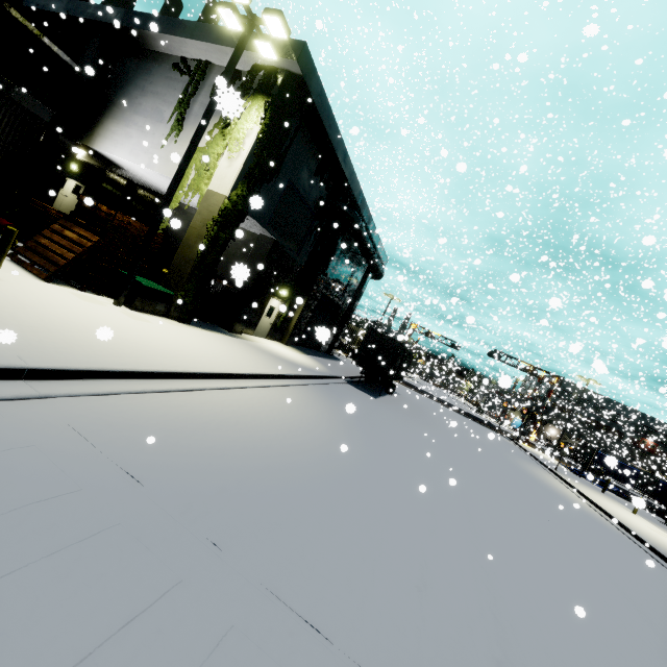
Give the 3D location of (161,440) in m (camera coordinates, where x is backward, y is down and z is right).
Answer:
(-4.78, 1.53, -2.47)

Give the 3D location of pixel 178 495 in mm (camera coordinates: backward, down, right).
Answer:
(-3877, 1884, -1799)

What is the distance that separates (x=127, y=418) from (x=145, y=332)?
4.57 meters

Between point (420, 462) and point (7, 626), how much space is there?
389 inches

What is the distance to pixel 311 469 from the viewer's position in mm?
6227

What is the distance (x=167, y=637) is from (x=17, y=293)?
26.1 ft

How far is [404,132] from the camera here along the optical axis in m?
7.71

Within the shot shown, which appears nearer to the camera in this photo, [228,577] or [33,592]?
[33,592]

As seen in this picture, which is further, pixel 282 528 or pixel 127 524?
pixel 282 528

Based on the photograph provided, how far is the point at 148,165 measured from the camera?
14.0 m

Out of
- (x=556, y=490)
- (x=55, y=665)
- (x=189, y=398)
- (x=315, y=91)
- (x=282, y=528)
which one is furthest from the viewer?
(x=556, y=490)

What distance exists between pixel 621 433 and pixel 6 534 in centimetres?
9421

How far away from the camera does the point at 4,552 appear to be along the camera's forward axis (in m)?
2.43

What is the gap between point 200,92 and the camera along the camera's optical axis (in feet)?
44.8

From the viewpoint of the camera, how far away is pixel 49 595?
2305 millimetres

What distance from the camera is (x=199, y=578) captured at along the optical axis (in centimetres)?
297

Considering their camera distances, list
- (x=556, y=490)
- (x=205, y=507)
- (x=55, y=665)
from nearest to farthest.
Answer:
(x=55, y=665) < (x=205, y=507) < (x=556, y=490)

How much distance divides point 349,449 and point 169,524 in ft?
17.9

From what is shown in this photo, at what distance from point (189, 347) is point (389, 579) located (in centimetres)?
771

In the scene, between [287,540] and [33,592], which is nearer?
[33,592]

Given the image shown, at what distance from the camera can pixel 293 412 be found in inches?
363

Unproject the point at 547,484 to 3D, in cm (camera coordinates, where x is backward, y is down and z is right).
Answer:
(-1884, 851, 1210)

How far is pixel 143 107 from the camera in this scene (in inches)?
571
